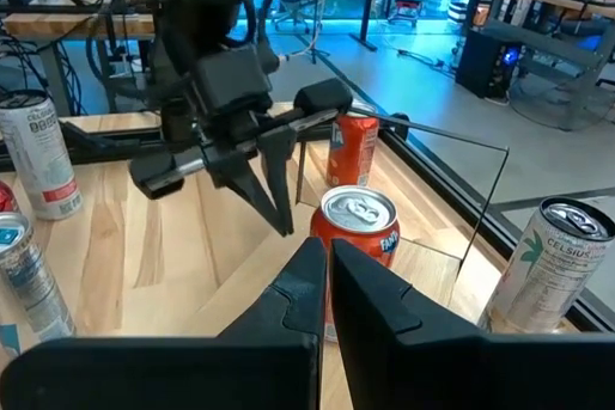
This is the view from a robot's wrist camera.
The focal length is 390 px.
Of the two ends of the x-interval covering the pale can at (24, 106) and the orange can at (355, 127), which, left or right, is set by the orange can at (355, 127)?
right
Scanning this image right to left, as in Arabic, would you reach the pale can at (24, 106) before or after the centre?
after
